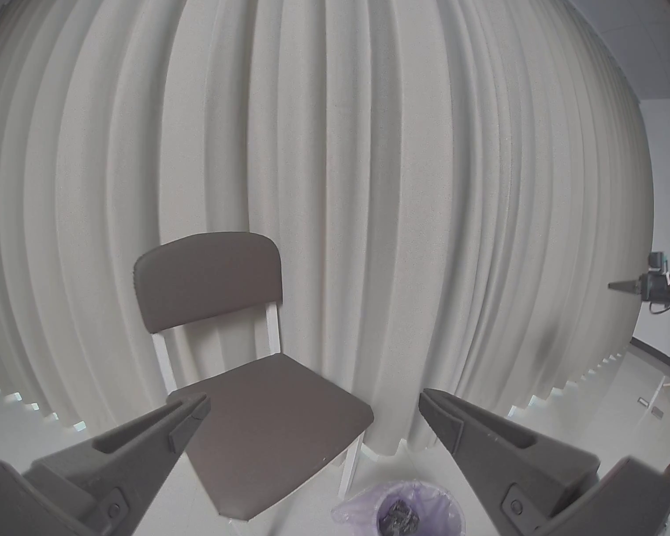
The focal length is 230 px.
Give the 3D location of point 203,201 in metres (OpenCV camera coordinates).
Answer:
(-0.321, -0.170, 0.499)

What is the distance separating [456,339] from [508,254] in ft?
1.109

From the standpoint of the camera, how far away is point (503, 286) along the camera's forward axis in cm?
69.7

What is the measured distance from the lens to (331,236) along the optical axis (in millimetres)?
571

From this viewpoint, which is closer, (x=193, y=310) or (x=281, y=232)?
(x=193, y=310)

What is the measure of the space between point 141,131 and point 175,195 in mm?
196

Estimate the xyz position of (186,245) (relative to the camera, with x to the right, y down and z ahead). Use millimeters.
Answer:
(-334, -56, 452)

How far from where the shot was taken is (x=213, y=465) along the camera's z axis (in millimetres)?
274

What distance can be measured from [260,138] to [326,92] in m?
0.214

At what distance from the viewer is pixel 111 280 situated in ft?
1.508

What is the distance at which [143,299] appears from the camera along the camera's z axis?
381 mm

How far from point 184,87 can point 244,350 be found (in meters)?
0.789

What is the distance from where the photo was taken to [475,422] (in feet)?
0.187

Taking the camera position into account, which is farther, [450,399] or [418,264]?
[418,264]

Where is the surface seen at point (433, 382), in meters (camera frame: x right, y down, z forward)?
(0.329, 0.366, 0.668)

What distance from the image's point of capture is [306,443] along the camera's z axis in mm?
356

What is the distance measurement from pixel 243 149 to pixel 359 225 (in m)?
0.383

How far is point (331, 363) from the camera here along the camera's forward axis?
2.056 feet

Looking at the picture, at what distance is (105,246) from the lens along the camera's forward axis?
0.434 meters

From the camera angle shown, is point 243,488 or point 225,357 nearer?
point 243,488

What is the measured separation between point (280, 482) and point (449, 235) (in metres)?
0.665

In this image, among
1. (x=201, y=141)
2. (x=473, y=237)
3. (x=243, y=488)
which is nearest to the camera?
(x=243, y=488)

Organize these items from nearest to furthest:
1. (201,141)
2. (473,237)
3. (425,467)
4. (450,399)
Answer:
(450,399) → (201,141) → (473,237) → (425,467)
